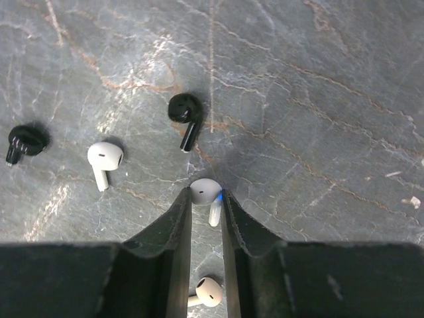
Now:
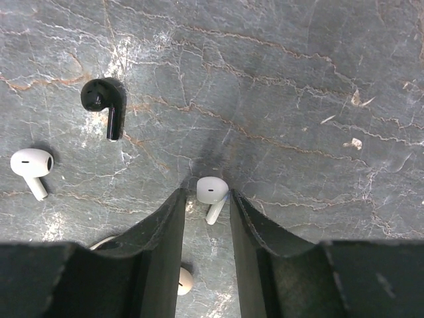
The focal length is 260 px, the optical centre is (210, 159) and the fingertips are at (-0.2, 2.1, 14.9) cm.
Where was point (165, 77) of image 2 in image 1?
[249, 103]
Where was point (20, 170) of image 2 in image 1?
[95, 162]
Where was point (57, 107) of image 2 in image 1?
[141, 110]
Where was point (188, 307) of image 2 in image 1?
[207, 317]
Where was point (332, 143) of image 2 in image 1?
[391, 197]
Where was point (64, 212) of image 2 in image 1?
[118, 205]
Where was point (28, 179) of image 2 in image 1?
[96, 170]
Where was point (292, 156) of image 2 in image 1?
[349, 200]
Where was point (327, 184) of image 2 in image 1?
[375, 234]
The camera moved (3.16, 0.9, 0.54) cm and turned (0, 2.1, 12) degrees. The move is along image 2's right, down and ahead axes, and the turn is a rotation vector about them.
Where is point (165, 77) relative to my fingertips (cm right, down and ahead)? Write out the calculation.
In image 1: (249, 103)
Lens distortion: small
With the camera's turn undone = (249, 103) rotated by (0, -2.1, -12) degrees = (227, 97)
Parallax in x = 227 − 165 = 62 px
Pixels from centre = 227 − 210 = 17 px
Depth = (focal length × move right − pixels from centre × move ahead) / parallax = (260 × 3.16 − 17 × 0.54) / 62 = (821.6 − 9.18) / 62 = 812.42 / 62 = 13.1 cm
Right of the camera = (x − centre x) × depth / focal length = (165 − 210) × 13.1 / 260 = -2.3 cm
Down from the camera = (y − centre y) × depth / focal length = (77 − 159) × 13.1 / 260 = -4.1 cm
From the fingertips = (right, down, depth) − fingertips = (-2.3, -4.1, 13.1) − (-0.2, 2.1, 14.9) = (-2.1, -6.2, -1.8) cm
Would closing now pinch that exact spot? no
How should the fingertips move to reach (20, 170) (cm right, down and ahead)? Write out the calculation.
In image 1: (95, 162)
Lens distortion: small
With the camera's turn undone = (95, 162) rotated by (0, -2.1, -12) degrees = (87, 187)
Parallax in x = 87 − 20 = 67 px
Pixels from centre = 87 − 210 = -123 px
Depth = (focal length × move right − pixels from centre × move ahead) / parallax = (260 × 3.16 − (-123) × 0.54) / 67 = (821.6 − (-66.42)) / 67 = 888.02 / 67 = 13.3 cm
Right of the camera ≈ -9.9 cm
Down from the camera ≈ 0.6 cm
From the fingertips = (right, down, depth) − fingertips = (-9.9, 0.6, 13.3) − (-0.2, 2.1, 14.9) = (-9.7, -1.5, -1.6) cm
Would closing now pinch that exact spot? no
